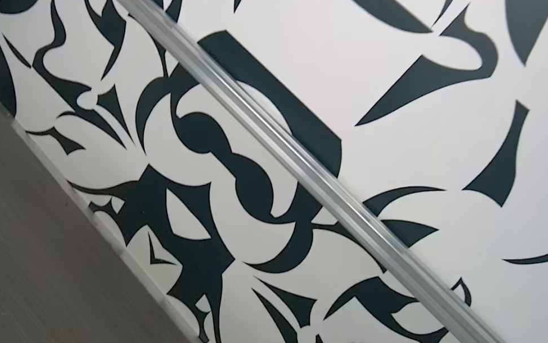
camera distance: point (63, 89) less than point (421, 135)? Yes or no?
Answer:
no
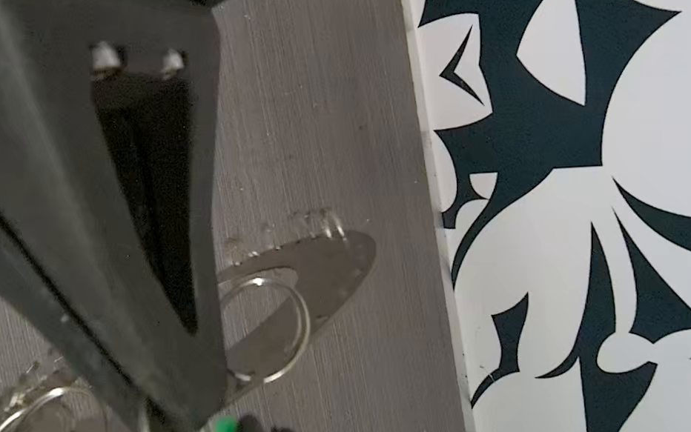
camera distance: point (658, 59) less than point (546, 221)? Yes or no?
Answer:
yes
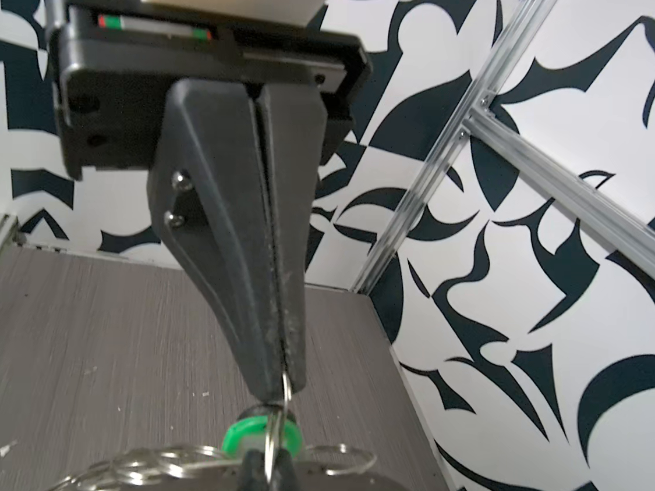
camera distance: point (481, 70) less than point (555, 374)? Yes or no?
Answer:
no
